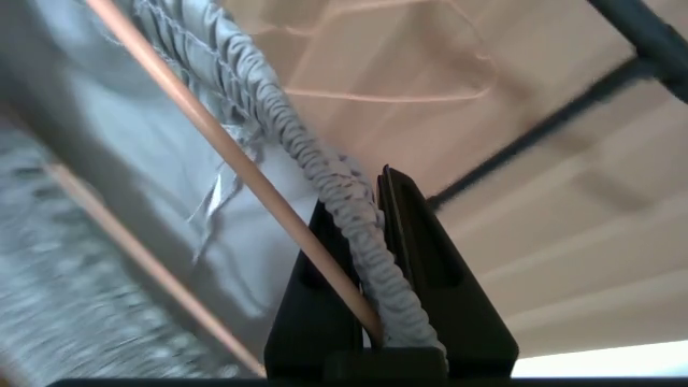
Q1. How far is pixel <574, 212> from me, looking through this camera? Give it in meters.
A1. 0.786 meters

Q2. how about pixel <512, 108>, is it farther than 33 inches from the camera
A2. no

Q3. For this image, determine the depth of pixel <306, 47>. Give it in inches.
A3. 24.4 inches

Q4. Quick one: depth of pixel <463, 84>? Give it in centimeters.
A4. 61.9 centimeters

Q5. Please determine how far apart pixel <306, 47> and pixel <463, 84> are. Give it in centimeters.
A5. 28.8 centimeters

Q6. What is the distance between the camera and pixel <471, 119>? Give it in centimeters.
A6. 67.9 centimeters

